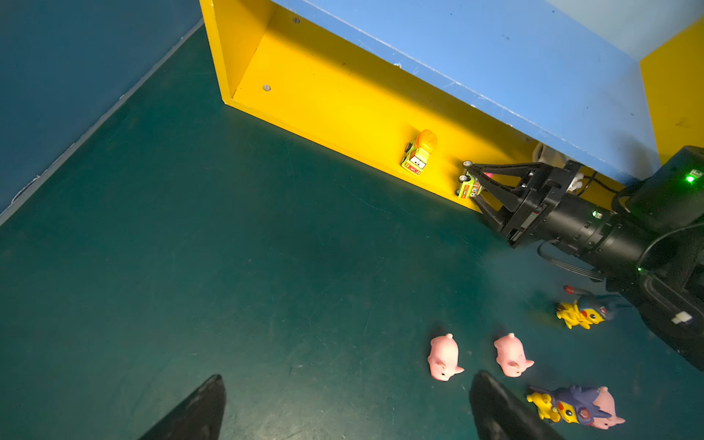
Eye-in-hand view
Prompt: If the pig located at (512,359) had to be moved to sit on the centre marker, should it go right or left?
[A] left [B] right
Response: [A] left

Prompt: Reading the photo right to left like a line of Arabic text, do you come to the pig after or before the photo's centre?
[A] before [B] after
Response: [A] before

